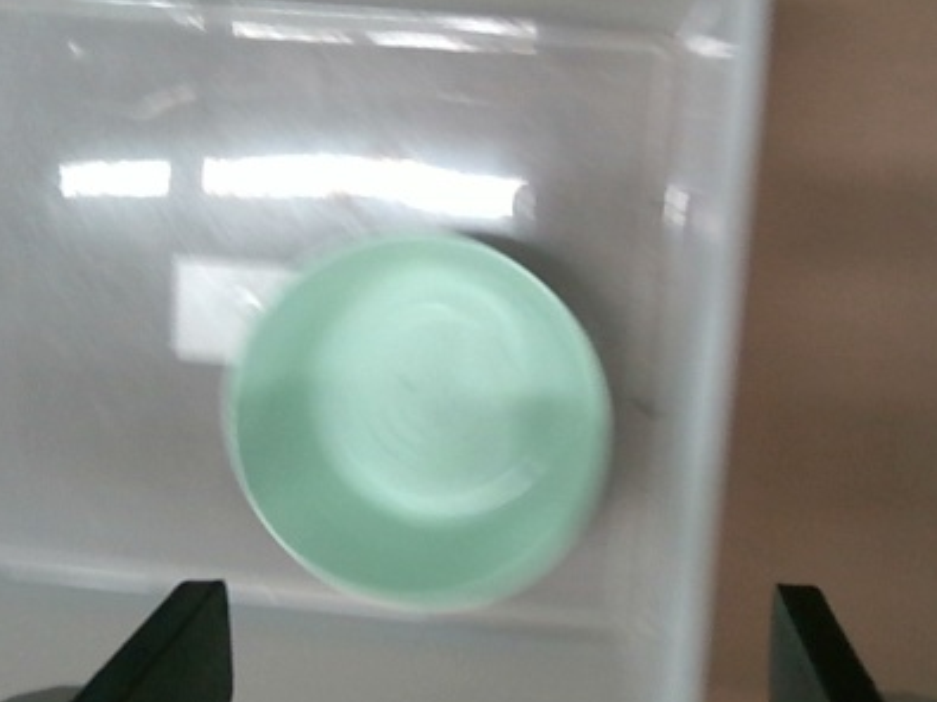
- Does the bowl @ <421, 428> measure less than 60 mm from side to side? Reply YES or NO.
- NO
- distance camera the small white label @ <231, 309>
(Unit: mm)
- 326 mm
